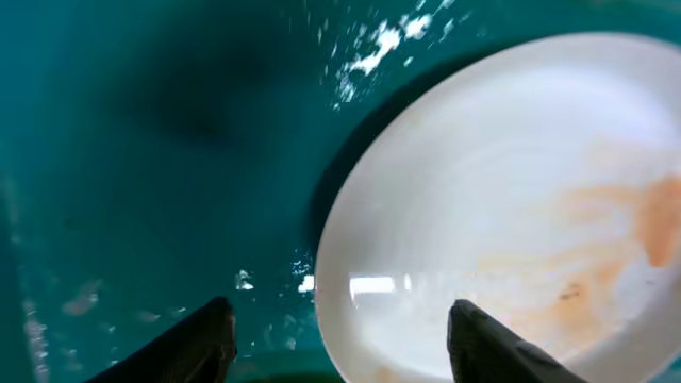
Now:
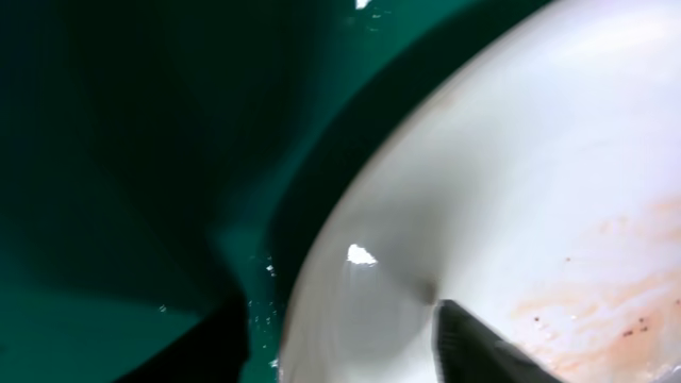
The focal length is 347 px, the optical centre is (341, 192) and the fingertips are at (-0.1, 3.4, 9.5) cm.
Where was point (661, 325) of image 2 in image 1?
[588, 291]
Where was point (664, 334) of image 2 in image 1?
[593, 300]
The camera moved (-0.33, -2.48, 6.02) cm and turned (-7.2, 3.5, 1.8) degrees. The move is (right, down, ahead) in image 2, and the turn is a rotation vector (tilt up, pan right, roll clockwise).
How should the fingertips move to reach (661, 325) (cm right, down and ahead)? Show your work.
In image 1: (588, 291)
Lens distortion: small
With the camera's turn undone = (588, 291) rotated by (7.2, -3.5, -1.8) degrees = (554, 235)
Parallax in x = 554 - 661 = -107 px
Pixels from centre = 554 - 341 = 213 px
Depth = (focal length * move right - pixels from centre * move ahead) / parallax = (347 * (-0.33) - 213 * 6.02) / (-107) = (-114.51 - 1282.26) / (-107) = -1396.77 / (-107) = 13.1 cm
Right of the camera = (x - centre x) * depth / focal length = (661 - 341) * 13.1 / 347 = 12.1 cm
Down from the camera = (y - centre y) * depth / focal length = (325 - 192) * 13.1 / 347 = 5.0 cm
Offset = (right, down, depth) - fingertips = (12.1, 5.0, 13.1) - (-0.1, 3.4, 9.5) = (12.2, 1.6, 3.6) cm
If I closed now, would that point be between the fingertips? no
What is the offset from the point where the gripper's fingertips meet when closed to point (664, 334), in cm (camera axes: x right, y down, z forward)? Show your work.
In image 1: (593, 300)
Lens distortion: small
With the camera's turn undone = (593, 300) rotated by (7.2, -3.5, -1.8) degrees = (558, 243)
Parallax in x = 558 - 664 = -106 px
Pixels from centre = 558 - 341 = 217 px
Depth = (focal length * move right - pixels from centre * move ahead) / parallax = (347 * (-0.33) - 217 * 6.02) / (-106) = (-114.51 - 1306.34) / (-106) = -1420.85 / (-106) = 13.4 cm
Right of the camera ≈ 12.6 cm
Down from the camera ≈ 5.6 cm
Offset = (right, down, depth) - fingertips = (12.6, 5.6, 13.4) - (-0.1, 3.4, 9.5) = (12.7, 2.2, 3.9) cm
If I closed now, would that point be between the fingertips? no
